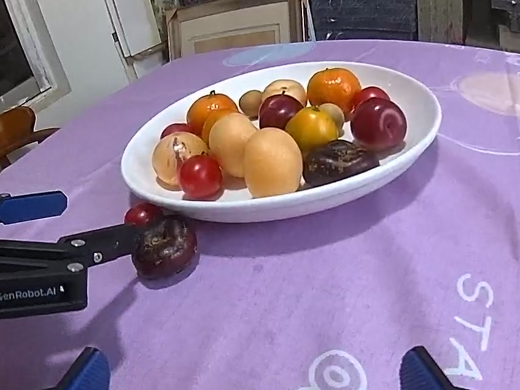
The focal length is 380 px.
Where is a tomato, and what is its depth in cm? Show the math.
Position in the image: (199, 175)
Edges: (178, 177), (222, 177)
Span in the image = 222 - 178 = 44 px
Physical span ~ 3.0 cm
Distance = focal length * physical span / span in the image = 380 * 3.0 / 44 = 25.9 cm
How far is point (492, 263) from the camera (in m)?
0.178
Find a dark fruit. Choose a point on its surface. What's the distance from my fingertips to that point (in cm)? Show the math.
Where the fingertips would meet: pixel (257, 353), depth ~ 12.9 cm
Dark fruit: pixel (166, 250), depth ~ 21.5 cm
Ahead = object depth - fingertip depth = 21.5 - 12.9 = 8.6 cm
Right of the fingertips ~ -5.2 cm
Down from the fingertips ~ -3.6 cm
Straight-line distance = sqrt(ahead**2 + right**2 + down**2) = sqrt(8.6**2 + (-5.2)**2 + (-3.6)**2) = 10.7 cm
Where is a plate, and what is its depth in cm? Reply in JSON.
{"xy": [421, 109], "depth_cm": 26.2}
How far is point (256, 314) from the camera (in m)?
0.192
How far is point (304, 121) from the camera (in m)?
0.252
